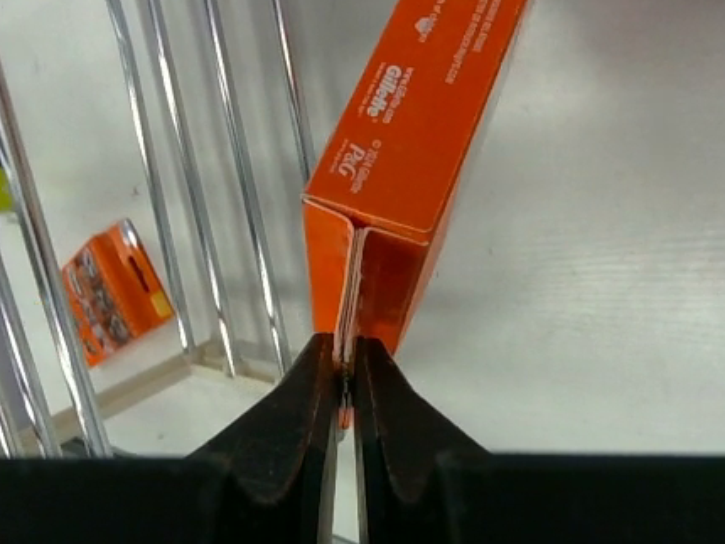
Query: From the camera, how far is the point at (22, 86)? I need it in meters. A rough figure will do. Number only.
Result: 0.62
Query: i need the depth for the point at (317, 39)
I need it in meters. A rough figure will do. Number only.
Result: 0.38
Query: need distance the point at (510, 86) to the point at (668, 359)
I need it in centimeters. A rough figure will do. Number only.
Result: 15
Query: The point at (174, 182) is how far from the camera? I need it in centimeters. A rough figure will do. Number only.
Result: 52
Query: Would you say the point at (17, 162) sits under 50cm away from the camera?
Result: yes
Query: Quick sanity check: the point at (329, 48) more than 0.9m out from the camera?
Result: no
